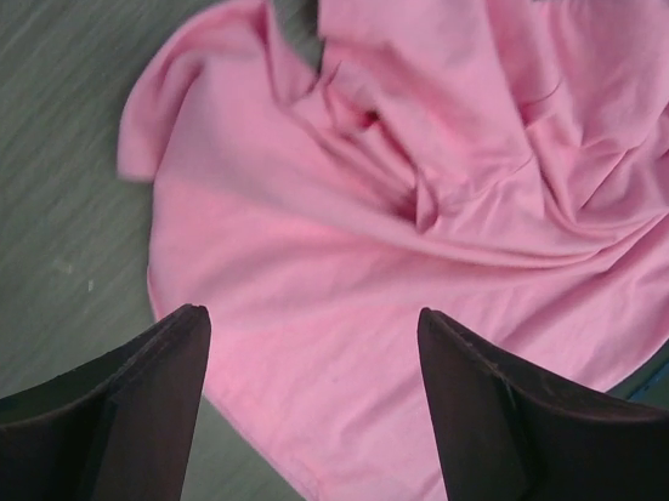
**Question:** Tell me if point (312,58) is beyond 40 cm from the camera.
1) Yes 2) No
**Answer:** 2)

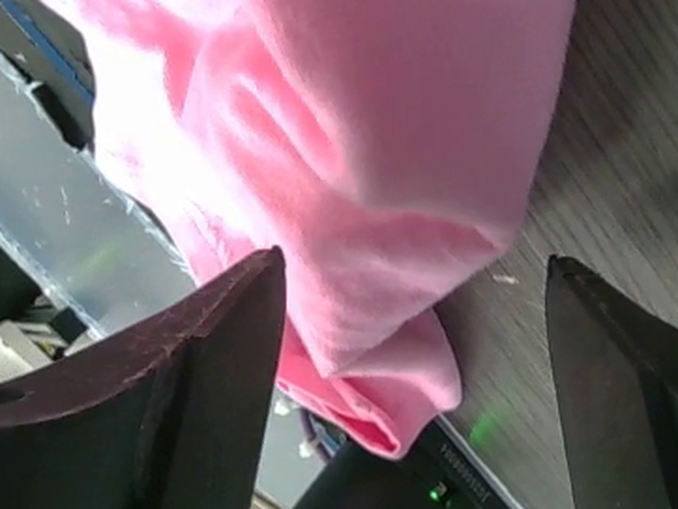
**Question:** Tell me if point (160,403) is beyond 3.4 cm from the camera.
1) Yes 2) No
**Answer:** 1)

